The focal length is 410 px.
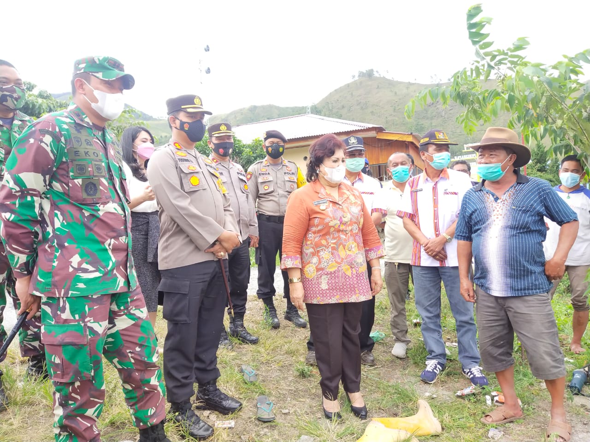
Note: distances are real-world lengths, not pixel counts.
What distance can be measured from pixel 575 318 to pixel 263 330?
330 cm

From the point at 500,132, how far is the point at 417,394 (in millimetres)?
2151

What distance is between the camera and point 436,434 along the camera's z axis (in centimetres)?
276

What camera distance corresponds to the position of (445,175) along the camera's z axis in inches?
149

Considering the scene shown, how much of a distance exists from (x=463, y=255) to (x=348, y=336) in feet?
3.60

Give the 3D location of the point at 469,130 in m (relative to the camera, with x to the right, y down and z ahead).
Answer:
(1.61, -0.84, 3.76)

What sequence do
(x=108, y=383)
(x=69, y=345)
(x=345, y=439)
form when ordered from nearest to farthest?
1. (x=69, y=345)
2. (x=345, y=439)
3. (x=108, y=383)

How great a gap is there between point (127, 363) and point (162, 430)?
0.48 meters

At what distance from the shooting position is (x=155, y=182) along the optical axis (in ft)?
9.06

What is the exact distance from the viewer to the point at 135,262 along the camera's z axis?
11.9 feet

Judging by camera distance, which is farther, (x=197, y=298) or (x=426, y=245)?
(x=426, y=245)

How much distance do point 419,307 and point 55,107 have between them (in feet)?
35.6

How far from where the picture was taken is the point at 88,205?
2.14 meters

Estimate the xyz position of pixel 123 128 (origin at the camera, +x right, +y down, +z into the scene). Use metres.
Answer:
(-4.31, -2.33, 10.21)

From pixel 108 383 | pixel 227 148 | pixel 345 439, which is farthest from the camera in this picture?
pixel 227 148

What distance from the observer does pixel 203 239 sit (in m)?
2.74

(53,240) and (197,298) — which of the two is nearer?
(53,240)

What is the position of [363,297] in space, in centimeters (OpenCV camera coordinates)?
(51, 57, 303)

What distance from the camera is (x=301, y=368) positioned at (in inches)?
147

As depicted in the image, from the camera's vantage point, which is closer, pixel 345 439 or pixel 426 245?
pixel 345 439

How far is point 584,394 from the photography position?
324 centimetres

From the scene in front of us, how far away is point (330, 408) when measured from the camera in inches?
118

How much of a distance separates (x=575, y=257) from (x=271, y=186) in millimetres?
3354
